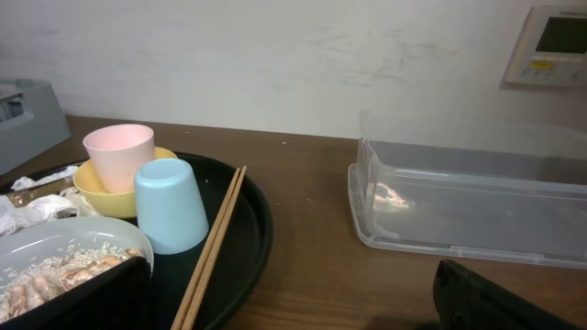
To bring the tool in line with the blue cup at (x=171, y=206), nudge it left.
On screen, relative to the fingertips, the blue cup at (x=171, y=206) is higher.
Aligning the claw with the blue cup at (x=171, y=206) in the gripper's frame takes 120mm left and 91mm down.
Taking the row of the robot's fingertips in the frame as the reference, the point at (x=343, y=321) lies below it.
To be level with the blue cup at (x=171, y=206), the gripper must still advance 180mm.
